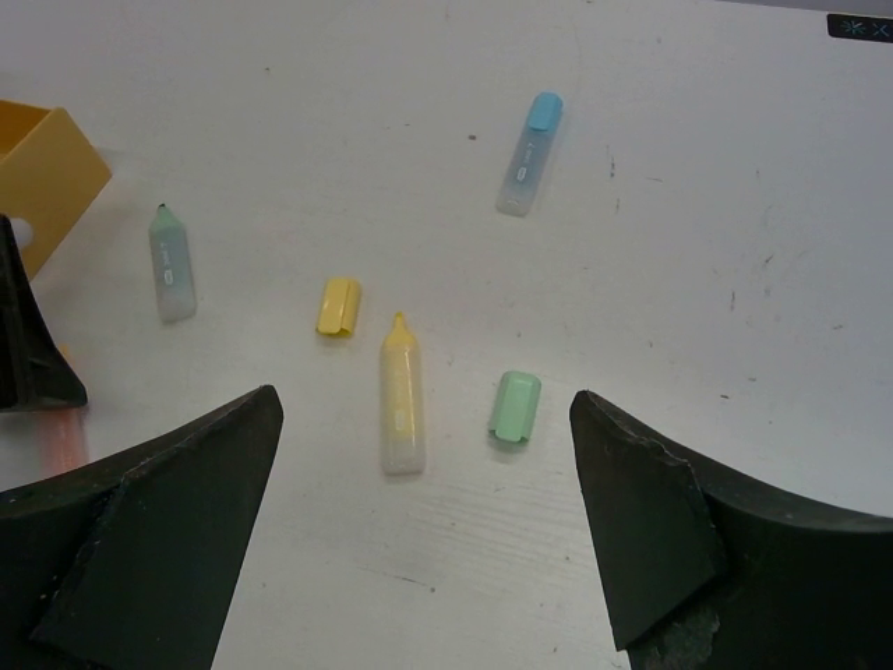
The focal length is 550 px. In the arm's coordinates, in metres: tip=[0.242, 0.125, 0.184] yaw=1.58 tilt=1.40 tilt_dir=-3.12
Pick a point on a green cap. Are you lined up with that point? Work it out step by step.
Green cap: pixel (515, 405)
Where the gripper would land, going straight down: (458, 526)
Error right in the image ≈ 0.034 m
Error up in the image ≈ 0.066 m
Image right, in the arm's axes = (cos(yaw), sin(yaw)) = (cos(1.58), sin(1.58)) = (-0.009, 1.000)
Image up, in the arm's axes = (-sin(yaw), cos(yaw)) = (-1.000, -0.009)
Move = error right * image right + error up * image up = 0.034 * (-0.009, 1.000) + 0.066 * (-1.000, -0.009) = (-0.066, 0.033) m
Target = tip + move = (0.242, 0.125) + (-0.066, 0.033) = (0.176, 0.158) m
Distance to move = sqrt((-0.066)^2 + 0.033^2) = 0.074 m
Lined up (within 0.02 m)? 0.074 >= 0.02, so no
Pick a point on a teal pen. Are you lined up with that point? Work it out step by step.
Teal pen: pixel (172, 264)
Where the gripper would land, going straight down: (458, 526)
Error right in the image ≈ -0.197 m
Error up in the image ≈ 0.173 m
Image right, in the arm's axes = (cos(yaw), sin(yaw)) = (cos(1.58), sin(1.58)) = (-0.009, 1.000)
Image up, in the arm's axes = (-sin(yaw), cos(yaw)) = (-1.000, -0.009)
Move = error right * image right + error up * image up = -0.197 * (-0.009, 1.000) + 0.173 * (-1.000, -0.009) = (-0.171, -0.199) m
Target = tip + move = (0.242, 0.125) + (-0.171, -0.199) = (0.071, -0.074) m
Distance to move = sqrt((-0.171)^2 + (-0.199)^2) = 0.262 m
Lined up (within 0.02 m)? 0.262 >= 0.02, so no
